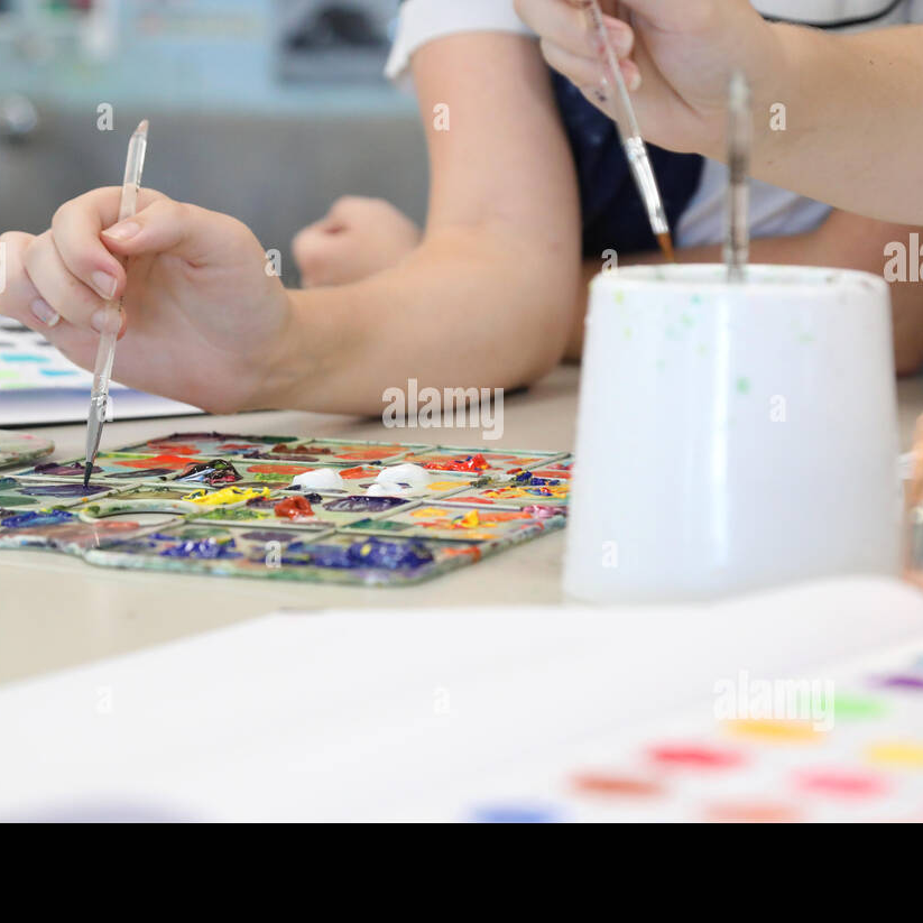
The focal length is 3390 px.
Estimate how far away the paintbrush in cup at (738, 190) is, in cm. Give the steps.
Endpoints: (741, 73), (734, 282)
Physical size ≈ 7.1 cm
Apparent size = √((741 - 734)² + (282 - 73)²) = 209 px
Depth = focal length × physical size / apparent size = 3390 × 7.1 / 209 = 115.2 cm
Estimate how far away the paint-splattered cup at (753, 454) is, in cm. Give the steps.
Endpoints: (574, 441), (900, 441)
Physical size ≈ 11.1 cm
Apparent size = 900 - 574 = 326 px
Depth = focal length × physical size / apparent size = 3390 × 11.1 / 326 = 115.4 cm
